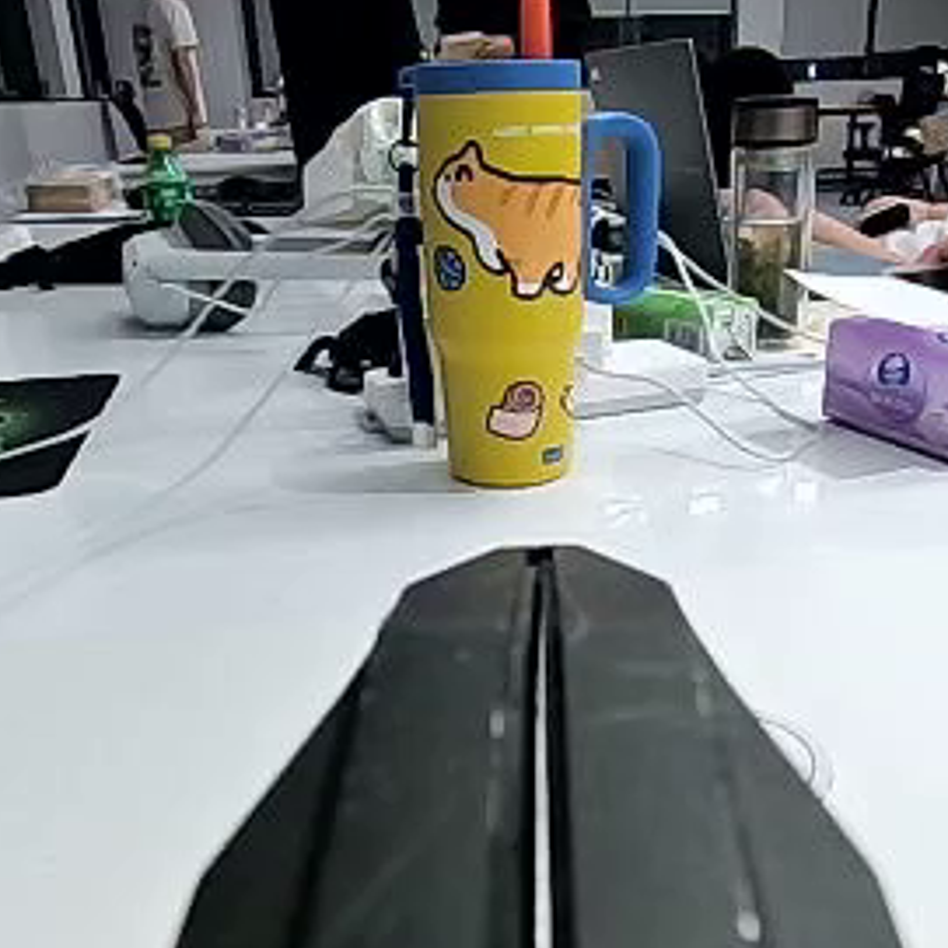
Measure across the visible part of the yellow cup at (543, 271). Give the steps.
True size: about 20.7 cm
Endpoints: (530, 61), (556, 477)
Size in pixels = sqrt((556 - 530)^2 + (477 - 61)^2) = 417 px
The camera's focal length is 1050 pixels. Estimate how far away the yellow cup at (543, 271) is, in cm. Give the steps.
Distance = focal length * true size / size in pixels = 1050 * 20.7 / 417 = 52.1 cm
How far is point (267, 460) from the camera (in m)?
0.620
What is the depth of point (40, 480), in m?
0.593
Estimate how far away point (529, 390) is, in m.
0.548
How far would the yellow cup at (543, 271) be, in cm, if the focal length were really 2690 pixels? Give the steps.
Distance = focal length * true size / size in pixels = 2690 * 20.7 / 417 = 133.5 cm
